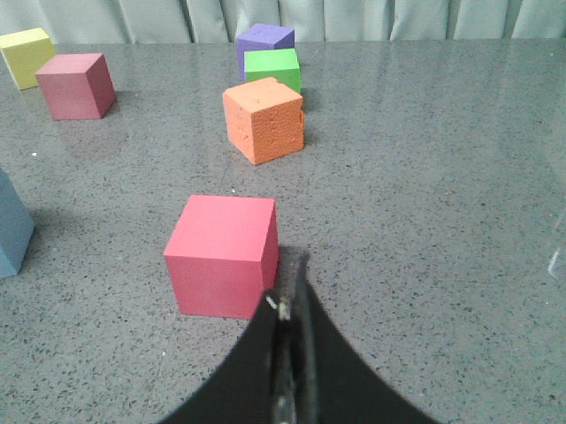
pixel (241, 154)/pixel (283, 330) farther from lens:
Pixel (241, 154)
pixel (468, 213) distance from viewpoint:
376 millimeters
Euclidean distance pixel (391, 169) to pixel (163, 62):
423 millimeters
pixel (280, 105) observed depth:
420 millimeters
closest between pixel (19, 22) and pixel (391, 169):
Pixel (391, 169)
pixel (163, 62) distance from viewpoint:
678 millimeters
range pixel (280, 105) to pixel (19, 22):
596 millimeters
